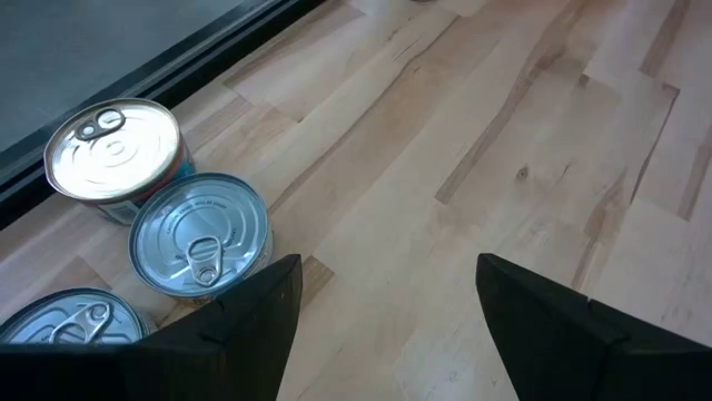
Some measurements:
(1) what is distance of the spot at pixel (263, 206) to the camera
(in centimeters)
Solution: 23.6cm
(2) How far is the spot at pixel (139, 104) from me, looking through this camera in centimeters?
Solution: 26.2cm
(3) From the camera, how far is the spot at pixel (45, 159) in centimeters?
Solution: 23.4cm
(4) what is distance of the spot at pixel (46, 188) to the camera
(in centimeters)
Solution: 26.8cm
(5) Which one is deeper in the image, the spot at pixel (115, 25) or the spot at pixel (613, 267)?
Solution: the spot at pixel (115, 25)
